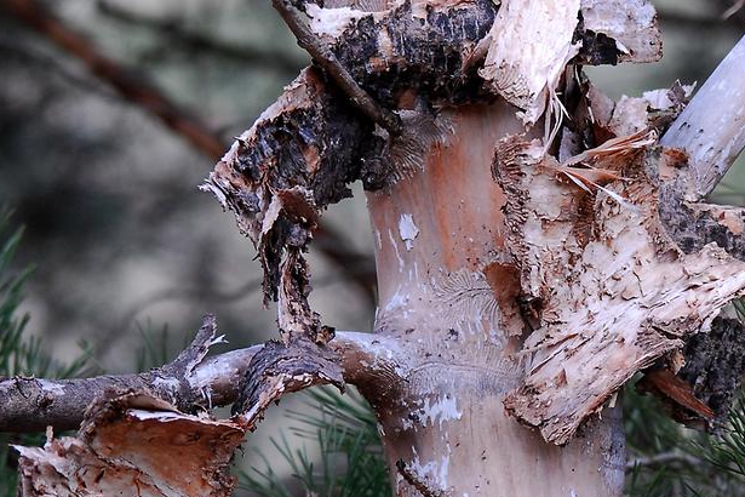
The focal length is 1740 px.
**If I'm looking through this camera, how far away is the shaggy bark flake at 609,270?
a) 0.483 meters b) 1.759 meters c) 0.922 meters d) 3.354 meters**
c

